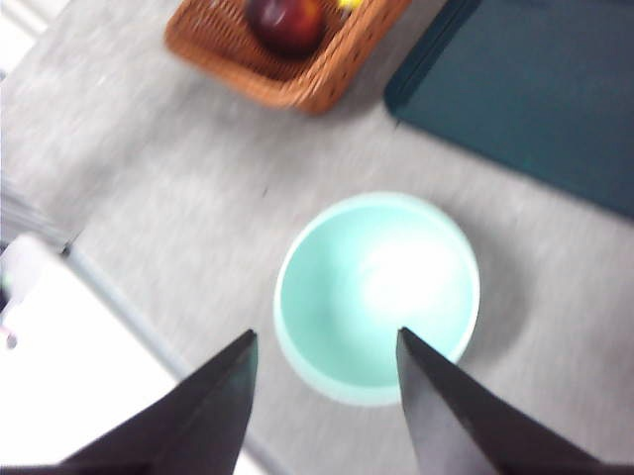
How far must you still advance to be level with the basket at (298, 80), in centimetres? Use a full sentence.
Only counting the approach direction, the basket at (298, 80) is forward of the fingertip plane by 23.6 centimetres.
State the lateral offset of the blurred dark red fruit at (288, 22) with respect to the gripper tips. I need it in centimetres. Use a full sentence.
The side-to-side move that centers the gripper on the blurred dark red fruit at (288, 22) is 2.9 centimetres left.
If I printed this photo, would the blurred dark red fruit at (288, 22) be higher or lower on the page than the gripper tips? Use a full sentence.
In the photo, the blurred dark red fruit at (288, 22) appears higher than the gripper tips.
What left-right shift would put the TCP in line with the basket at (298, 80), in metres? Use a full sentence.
To line the gripper up with the basket at (298, 80), it needs to move 0.019 metres left.
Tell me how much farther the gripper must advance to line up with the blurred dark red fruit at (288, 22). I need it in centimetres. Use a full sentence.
Along where the gripper points, the separation between its tips and the blurred dark red fruit at (288, 22) is 29.2 centimetres.
